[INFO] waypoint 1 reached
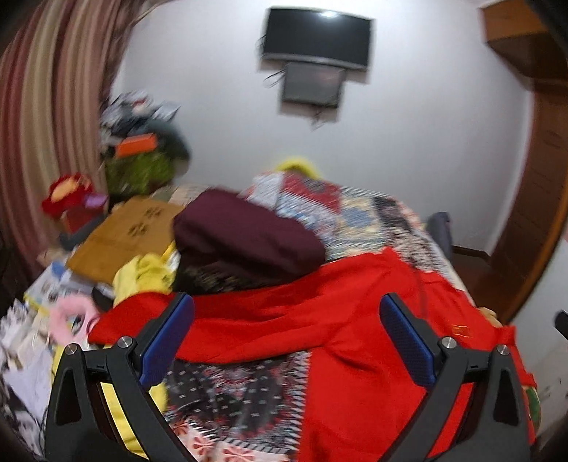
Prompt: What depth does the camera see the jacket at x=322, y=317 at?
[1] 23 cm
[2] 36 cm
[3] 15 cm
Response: [2]

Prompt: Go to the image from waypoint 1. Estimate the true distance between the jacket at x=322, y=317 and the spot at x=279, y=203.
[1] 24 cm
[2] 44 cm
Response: [2]

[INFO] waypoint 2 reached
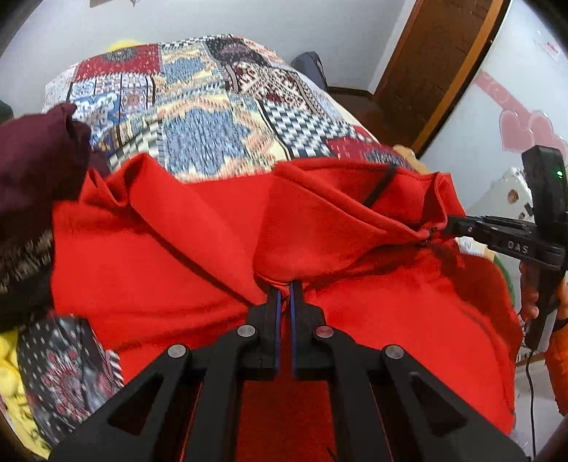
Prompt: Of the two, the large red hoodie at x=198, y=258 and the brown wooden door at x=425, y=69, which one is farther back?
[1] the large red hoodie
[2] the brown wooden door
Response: [2]

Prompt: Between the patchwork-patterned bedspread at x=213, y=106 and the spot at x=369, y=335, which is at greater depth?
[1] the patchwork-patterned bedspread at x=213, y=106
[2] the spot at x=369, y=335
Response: [1]

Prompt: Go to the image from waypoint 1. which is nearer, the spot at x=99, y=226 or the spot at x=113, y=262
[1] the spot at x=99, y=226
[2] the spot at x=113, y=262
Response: [2]

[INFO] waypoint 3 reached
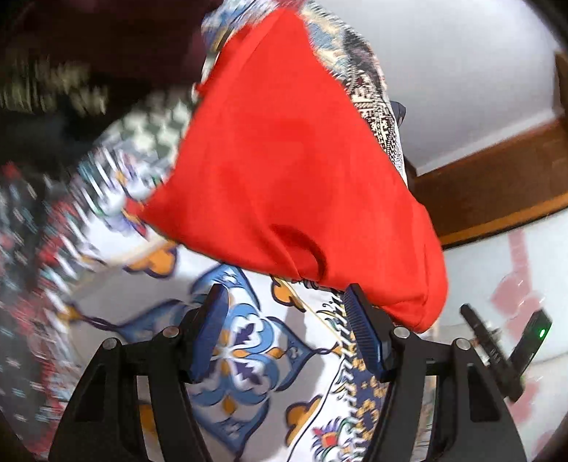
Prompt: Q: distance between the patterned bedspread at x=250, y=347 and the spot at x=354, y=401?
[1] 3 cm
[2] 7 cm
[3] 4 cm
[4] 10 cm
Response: [4]

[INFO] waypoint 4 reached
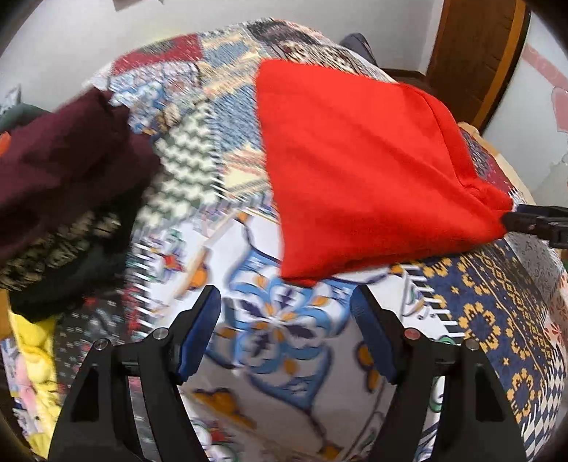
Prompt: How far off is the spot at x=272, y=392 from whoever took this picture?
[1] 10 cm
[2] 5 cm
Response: [1]

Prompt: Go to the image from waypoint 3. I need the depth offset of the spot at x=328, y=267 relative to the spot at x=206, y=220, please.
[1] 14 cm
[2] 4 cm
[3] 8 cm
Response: [2]

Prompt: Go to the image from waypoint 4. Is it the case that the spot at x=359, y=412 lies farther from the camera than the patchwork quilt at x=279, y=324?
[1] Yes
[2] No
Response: [2]

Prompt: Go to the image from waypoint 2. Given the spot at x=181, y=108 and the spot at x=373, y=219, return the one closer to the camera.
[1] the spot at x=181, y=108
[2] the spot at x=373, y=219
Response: [2]

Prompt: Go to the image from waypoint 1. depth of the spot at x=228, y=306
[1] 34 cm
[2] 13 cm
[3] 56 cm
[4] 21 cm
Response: [1]

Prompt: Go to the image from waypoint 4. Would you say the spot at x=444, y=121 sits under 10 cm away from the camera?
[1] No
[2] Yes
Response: [1]

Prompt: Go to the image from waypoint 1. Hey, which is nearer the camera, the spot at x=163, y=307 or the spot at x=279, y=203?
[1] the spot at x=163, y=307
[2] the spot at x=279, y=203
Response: [1]

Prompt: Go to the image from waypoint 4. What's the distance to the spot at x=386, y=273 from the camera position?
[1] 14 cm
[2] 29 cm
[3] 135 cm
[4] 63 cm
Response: [1]

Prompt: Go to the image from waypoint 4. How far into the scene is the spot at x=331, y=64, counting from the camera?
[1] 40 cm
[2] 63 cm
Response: [1]

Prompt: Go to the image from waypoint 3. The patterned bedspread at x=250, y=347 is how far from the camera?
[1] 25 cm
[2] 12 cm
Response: [2]

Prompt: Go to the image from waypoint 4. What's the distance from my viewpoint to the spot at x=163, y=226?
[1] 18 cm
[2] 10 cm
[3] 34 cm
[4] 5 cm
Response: [1]

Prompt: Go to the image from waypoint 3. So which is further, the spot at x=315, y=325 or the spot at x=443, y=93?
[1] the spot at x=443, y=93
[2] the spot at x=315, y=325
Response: [1]

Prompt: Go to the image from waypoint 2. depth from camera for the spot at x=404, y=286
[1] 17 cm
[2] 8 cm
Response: [1]

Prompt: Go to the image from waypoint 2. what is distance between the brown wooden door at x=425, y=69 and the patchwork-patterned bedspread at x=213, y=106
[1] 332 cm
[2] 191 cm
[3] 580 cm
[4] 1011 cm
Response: [2]

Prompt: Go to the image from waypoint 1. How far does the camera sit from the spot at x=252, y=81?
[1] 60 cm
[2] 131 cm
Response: [2]

